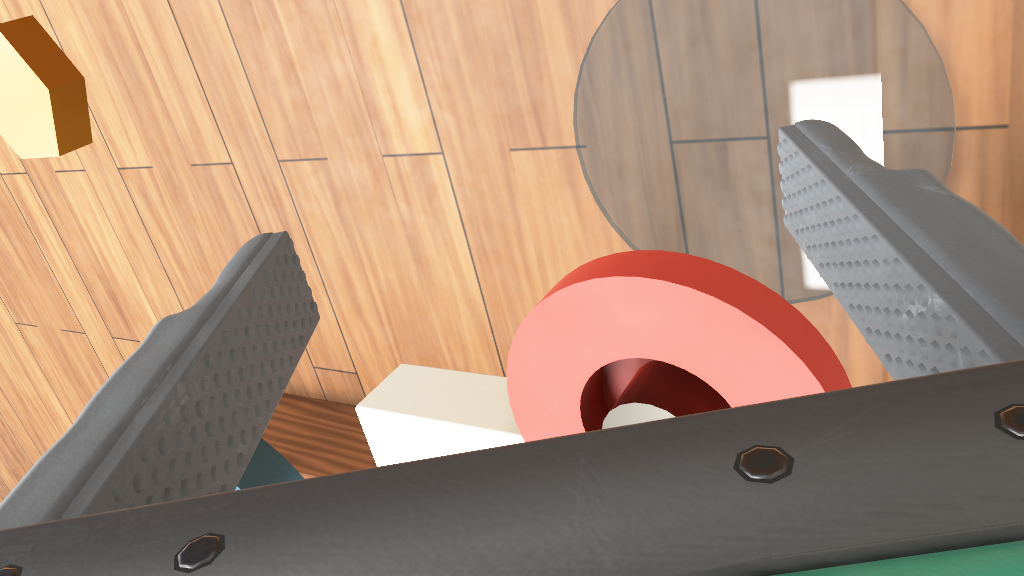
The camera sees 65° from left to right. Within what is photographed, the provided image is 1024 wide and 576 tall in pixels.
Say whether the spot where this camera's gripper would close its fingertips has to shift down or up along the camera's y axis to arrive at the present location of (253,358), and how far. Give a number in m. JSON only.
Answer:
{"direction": "down", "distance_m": 0.027}

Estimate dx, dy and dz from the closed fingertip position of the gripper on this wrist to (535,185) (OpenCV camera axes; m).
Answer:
(0.031, -0.144, 1.066)

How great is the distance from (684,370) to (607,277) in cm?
4.7

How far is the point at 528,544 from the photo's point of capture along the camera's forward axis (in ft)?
0.21

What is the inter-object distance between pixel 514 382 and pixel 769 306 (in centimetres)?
9.9

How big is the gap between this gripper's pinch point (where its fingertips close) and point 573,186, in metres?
1.04

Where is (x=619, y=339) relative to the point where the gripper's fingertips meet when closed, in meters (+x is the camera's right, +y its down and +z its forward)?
(0.030, 0.030, 0.078)

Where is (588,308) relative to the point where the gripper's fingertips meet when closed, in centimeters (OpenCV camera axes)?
(2.0, 2.0, 7.8)

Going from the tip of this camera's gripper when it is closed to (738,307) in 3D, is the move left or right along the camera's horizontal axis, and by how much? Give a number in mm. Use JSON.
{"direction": "right", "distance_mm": 61}

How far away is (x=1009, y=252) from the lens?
10.8 cm

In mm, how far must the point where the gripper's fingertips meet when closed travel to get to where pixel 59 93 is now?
283

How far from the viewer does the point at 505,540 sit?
0.217 feet

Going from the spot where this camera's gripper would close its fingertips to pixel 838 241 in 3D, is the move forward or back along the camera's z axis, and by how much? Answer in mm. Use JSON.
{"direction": "back", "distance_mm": 44}

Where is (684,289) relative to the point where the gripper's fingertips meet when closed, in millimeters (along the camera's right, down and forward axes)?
(46, 14, 56)

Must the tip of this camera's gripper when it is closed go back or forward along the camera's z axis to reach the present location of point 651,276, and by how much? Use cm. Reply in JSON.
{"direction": "forward", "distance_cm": 6.1}

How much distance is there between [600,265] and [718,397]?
60 mm

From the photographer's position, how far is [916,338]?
114 millimetres

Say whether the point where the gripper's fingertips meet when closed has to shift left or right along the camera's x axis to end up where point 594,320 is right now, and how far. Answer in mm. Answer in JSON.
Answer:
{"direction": "right", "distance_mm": 22}

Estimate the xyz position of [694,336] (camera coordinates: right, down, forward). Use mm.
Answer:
(56, 15, 248)

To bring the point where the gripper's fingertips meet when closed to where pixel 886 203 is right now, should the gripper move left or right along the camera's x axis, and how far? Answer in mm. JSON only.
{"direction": "right", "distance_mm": 54}
